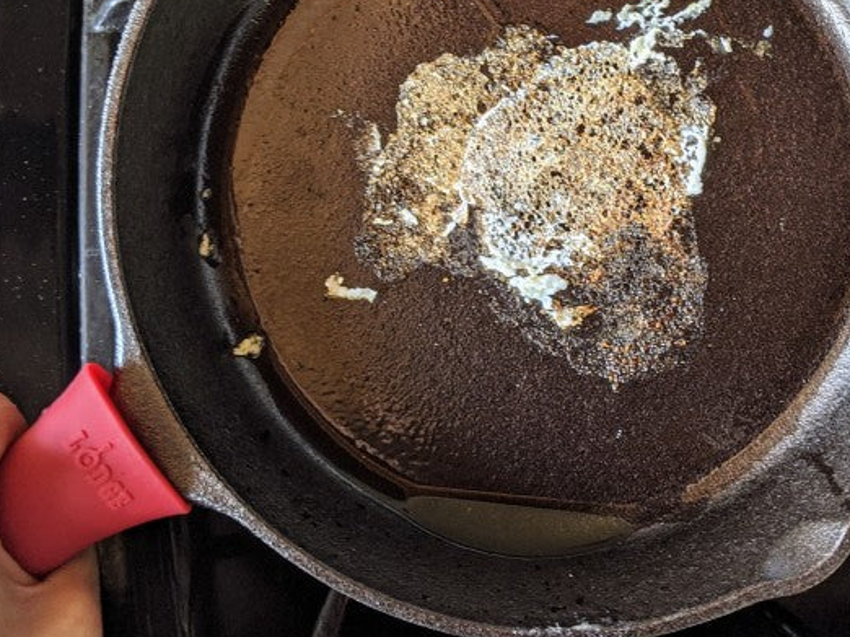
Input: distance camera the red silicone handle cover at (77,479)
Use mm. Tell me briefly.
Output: 374 mm or so.
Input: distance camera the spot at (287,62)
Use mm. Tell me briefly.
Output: 492 mm or so.
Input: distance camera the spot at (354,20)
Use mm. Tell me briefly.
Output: 500 mm or so.
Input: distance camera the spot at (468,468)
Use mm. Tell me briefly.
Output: 459 mm or so.
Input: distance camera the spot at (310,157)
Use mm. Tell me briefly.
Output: 479 mm or so.
